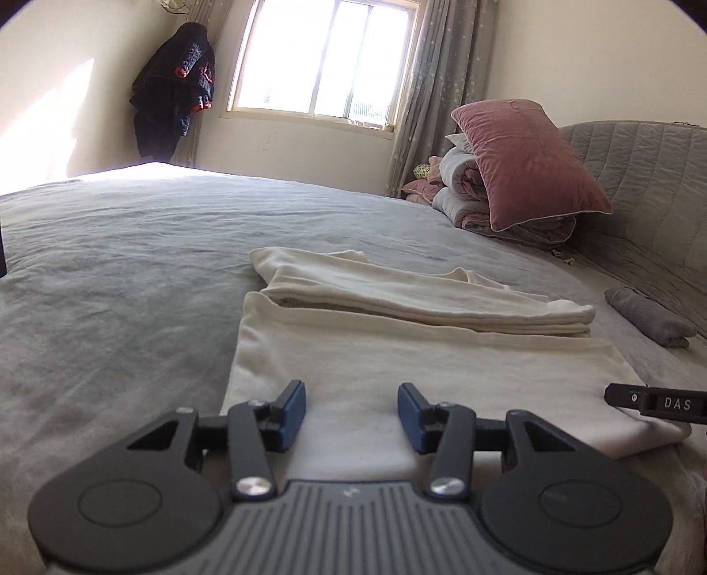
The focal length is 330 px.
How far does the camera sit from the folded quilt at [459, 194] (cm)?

108.3

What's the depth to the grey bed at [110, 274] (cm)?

24.0

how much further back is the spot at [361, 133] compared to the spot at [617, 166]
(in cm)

148.9

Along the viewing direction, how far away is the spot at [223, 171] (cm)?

237.8

